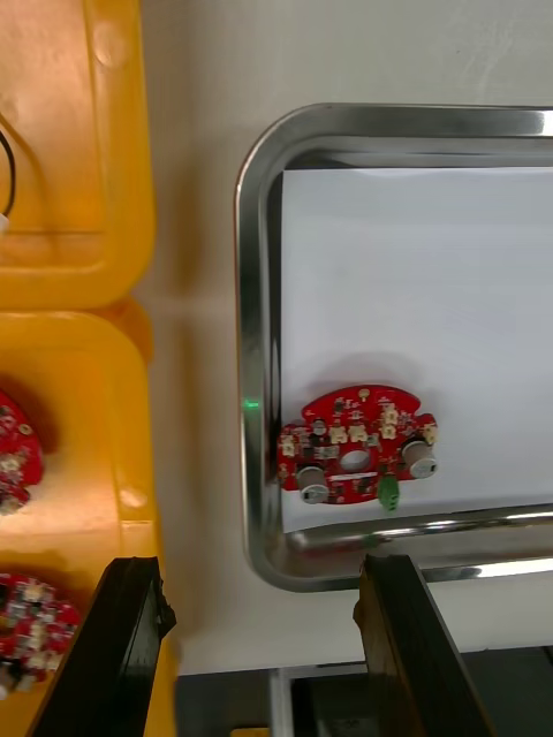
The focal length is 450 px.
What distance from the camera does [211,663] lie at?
32.5cm

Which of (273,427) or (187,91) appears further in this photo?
(273,427)

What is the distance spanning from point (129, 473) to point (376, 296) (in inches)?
5.78

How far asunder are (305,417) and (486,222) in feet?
0.446

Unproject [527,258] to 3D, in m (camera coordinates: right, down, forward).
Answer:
(0.138, -0.052, 0.237)

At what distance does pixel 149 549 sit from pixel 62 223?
0.502 ft

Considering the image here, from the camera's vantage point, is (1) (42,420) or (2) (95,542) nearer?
(1) (42,420)

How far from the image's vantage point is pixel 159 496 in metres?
0.267

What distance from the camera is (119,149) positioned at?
0.462 ft

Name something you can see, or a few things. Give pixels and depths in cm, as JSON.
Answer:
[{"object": "circuit board", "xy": [356, 460], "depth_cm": 26.6}]

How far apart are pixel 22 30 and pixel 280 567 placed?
0.941ft

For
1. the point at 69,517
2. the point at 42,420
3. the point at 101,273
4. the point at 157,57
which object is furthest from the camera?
the point at 69,517

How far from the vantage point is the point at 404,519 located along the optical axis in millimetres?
292

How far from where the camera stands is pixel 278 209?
8.25 inches

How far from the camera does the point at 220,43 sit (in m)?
0.190

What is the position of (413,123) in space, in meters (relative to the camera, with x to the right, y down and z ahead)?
(0.059, -0.094, 0.181)

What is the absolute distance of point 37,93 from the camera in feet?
0.617

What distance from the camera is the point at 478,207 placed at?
224 millimetres
